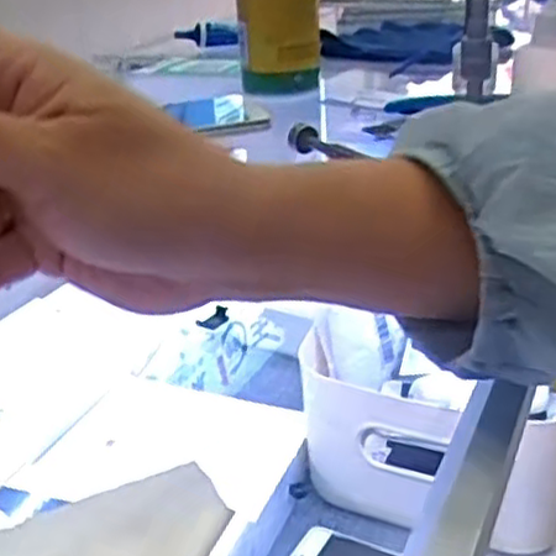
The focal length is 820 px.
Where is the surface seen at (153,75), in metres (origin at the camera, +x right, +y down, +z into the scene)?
(-0.120, -0.194, 0.782)

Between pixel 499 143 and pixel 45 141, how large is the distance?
0.12 m

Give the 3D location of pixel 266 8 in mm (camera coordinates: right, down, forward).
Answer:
(-9, -211, 636)

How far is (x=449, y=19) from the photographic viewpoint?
2.815 ft

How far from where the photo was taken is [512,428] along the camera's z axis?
250mm

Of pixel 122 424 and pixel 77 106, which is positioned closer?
pixel 77 106

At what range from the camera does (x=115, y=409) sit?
0.64 m

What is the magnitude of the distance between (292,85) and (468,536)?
487mm

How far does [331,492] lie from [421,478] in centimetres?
7.7

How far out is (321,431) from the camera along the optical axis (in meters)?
0.58

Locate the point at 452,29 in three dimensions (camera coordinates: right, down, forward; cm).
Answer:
(17.2, -24.6, 81.1)

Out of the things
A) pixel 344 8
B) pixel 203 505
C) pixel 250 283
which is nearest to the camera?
pixel 203 505

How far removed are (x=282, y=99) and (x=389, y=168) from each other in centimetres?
40.3

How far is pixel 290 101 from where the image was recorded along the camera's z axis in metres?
0.66

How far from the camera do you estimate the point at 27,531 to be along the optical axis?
0.21 m

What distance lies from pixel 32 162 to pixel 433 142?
12.5cm

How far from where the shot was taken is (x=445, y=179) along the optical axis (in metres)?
0.24

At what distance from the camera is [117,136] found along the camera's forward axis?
0.718 feet

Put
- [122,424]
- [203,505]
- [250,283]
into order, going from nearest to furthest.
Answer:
1. [203,505]
2. [250,283]
3. [122,424]

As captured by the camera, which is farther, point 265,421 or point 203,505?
point 265,421

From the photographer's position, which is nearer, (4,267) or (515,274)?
(515,274)

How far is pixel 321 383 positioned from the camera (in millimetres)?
562
